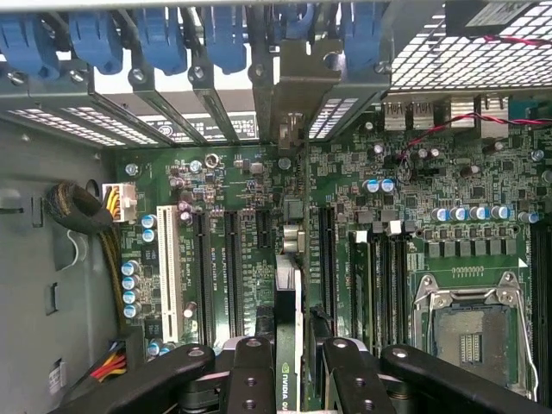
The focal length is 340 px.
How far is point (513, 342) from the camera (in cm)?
22.7
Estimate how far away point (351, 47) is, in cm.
10.4
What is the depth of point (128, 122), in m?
0.16
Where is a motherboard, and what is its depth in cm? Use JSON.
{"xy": [378, 241], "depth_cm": 21.4}
